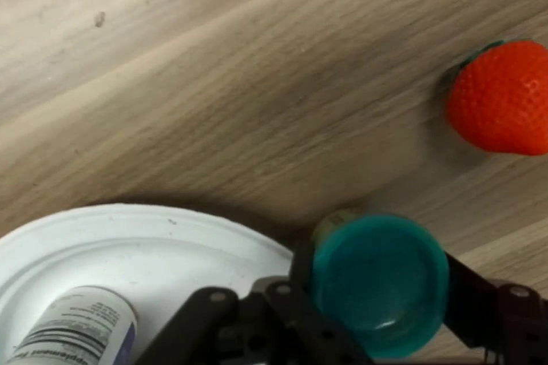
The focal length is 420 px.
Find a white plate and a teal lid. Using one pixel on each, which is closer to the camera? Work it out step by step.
White plate: at (153, 252), depth: about 21.2 cm
Teal lid: at (379, 284), depth: about 15.3 cm
Comparison: 15.3 < 21.2
Closer: teal lid
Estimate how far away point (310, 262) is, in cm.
14.8
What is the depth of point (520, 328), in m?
0.098
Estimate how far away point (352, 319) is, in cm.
15.5
